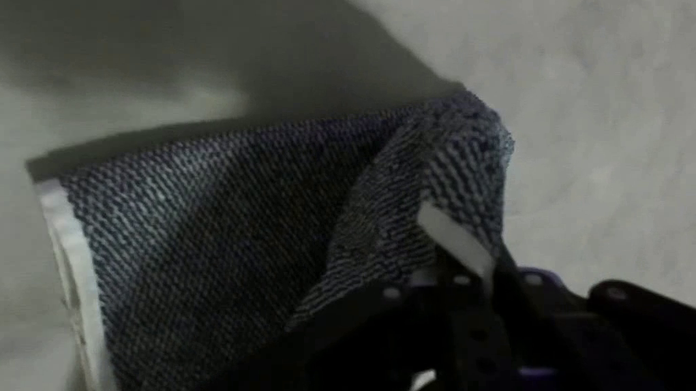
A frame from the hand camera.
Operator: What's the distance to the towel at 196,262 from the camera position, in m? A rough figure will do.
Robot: approximately 0.23 meters
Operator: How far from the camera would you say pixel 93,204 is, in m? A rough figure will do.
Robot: approximately 0.21 meters
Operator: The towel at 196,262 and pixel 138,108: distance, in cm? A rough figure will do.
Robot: approximately 7 centimeters
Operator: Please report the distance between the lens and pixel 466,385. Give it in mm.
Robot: approximately 81 millimeters
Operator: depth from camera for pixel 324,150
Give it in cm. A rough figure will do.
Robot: approximately 25 centimeters
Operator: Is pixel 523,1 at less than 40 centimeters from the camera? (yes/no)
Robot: yes
